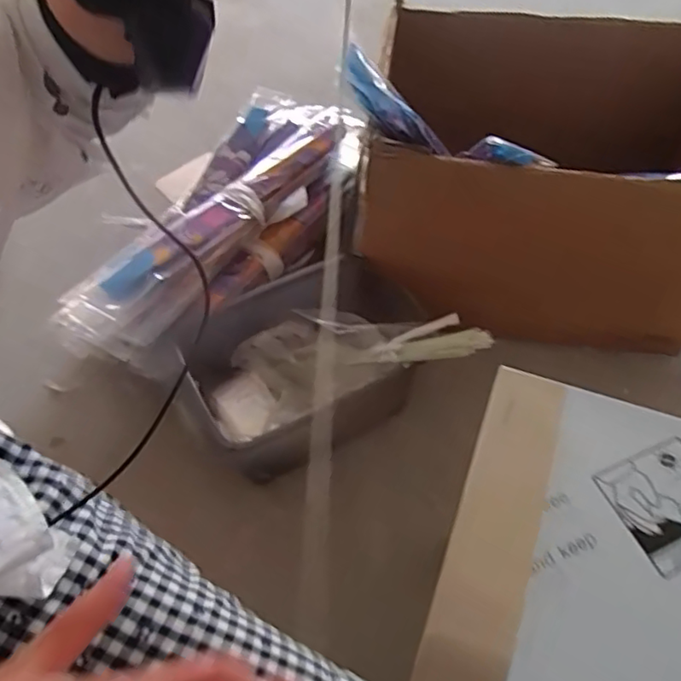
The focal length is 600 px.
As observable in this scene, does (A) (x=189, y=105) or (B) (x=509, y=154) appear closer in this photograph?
(B) (x=509, y=154)

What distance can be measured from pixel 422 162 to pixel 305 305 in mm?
306

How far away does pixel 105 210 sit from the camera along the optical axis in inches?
52.47

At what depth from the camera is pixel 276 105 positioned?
1285 mm

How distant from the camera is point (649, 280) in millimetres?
981

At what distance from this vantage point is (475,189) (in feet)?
2.864

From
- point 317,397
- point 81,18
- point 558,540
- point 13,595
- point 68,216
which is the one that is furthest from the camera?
point 68,216

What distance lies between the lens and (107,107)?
1.182 feet

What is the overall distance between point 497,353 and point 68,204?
38.13 inches

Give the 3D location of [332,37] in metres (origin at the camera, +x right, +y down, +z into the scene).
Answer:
(-0.025, -0.952, 1.884)

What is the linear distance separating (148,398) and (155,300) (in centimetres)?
23.5

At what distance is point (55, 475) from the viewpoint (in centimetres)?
44.8

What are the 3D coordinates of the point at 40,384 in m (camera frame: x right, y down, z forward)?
(-0.552, 0.081, 1.104)

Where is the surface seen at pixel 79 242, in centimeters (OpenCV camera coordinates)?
(-58.3, -21.9, 134.3)

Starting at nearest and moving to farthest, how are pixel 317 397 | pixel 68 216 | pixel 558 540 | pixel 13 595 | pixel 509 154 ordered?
1. pixel 13 595
2. pixel 558 540
3. pixel 509 154
4. pixel 317 397
5. pixel 68 216

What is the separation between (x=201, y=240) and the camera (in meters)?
0.995

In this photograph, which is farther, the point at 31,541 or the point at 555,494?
the point at 555,494

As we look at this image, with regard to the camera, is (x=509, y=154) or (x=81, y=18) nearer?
(x=81, y=18)

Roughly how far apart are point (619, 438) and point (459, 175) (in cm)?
46.7

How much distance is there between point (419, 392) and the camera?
105.3cm

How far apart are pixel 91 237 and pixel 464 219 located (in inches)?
33.84

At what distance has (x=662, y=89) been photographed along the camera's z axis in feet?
3.345

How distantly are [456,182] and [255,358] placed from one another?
0.456 metres
